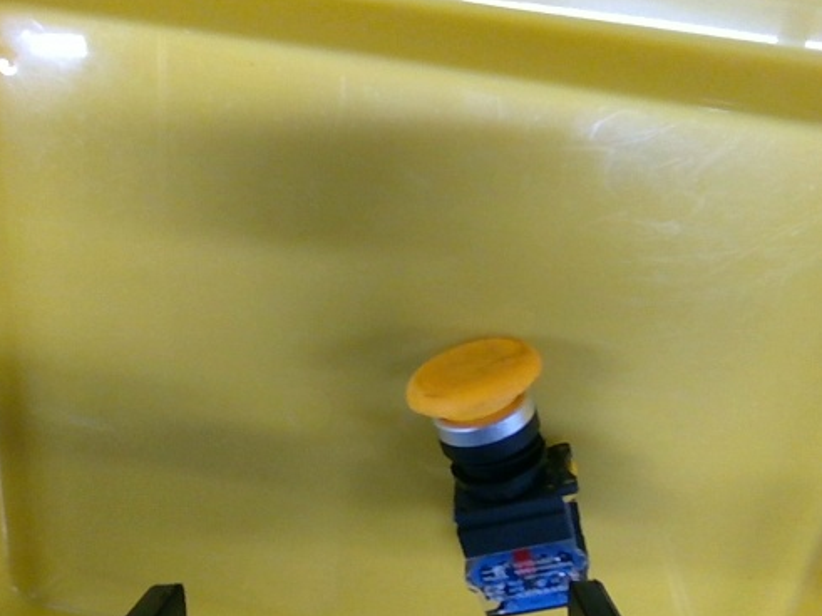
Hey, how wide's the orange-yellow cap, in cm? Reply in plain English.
Just about 3.5 centimetres.
